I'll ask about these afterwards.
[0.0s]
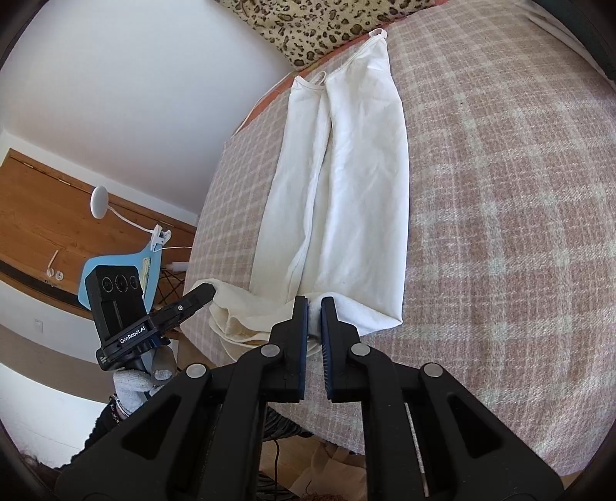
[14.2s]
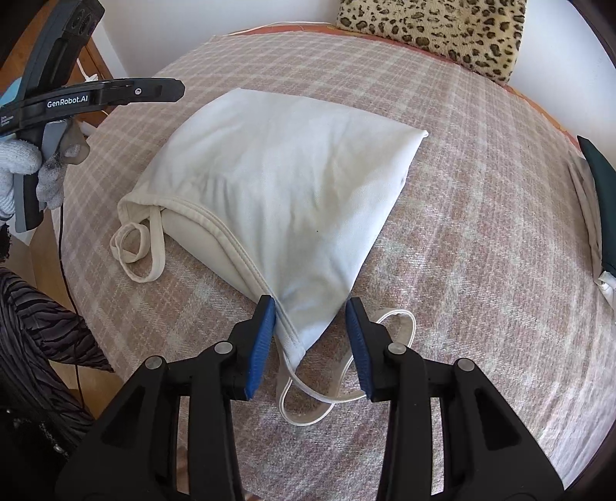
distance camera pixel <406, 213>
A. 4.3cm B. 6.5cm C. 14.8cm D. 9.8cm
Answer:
C. 14.8cm
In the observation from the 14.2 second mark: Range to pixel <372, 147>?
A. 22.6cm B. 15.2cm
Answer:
B. 15.2cm
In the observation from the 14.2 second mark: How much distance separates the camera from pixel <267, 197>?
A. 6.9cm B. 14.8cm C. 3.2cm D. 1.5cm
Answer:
B. 14.8cm
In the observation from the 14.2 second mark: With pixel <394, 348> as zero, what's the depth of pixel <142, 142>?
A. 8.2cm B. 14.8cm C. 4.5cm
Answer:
B. 14.8cm
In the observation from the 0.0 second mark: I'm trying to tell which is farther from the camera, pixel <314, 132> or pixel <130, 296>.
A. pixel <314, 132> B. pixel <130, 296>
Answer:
A. pixel <314, 132>
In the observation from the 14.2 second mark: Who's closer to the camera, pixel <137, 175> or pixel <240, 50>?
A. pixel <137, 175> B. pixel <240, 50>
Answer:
A. pixel <137, 175>
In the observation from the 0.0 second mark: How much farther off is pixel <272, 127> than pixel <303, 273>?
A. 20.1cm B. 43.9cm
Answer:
A. 20.1cm
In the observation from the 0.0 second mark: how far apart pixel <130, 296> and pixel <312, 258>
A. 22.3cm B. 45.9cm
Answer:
A. 22.3cm
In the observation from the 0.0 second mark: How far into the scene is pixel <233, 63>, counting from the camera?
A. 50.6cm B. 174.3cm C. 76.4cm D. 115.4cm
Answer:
A. 50.6cm
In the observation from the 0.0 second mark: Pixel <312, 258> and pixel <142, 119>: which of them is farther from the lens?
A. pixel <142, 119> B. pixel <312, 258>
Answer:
A. pixel <142, 119>
